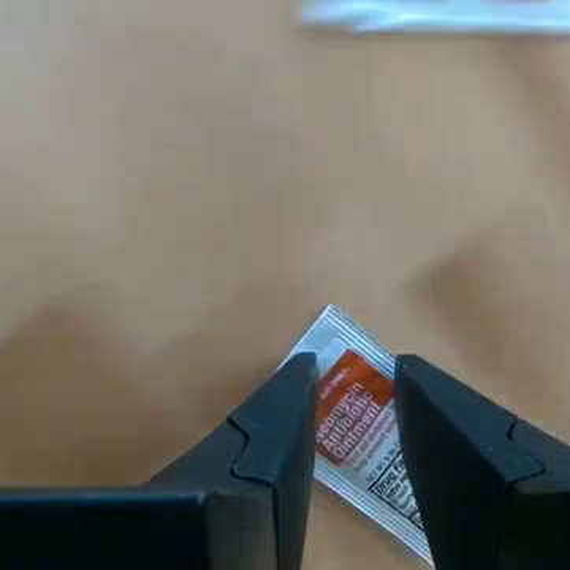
Prompt: What's the distance from my viewpoint to the packet at 334,323?
Response: approximately 0.095 meters

Prompt: Measure the sideways offset of the packet at 334,323 from the jaws.
Response: 0.005 meters to the left

Prompt: What vertical offset, in the gripper frame, lies between the packet at 334,323 and the gripper's approach axis?
Response: 0.016 meters up

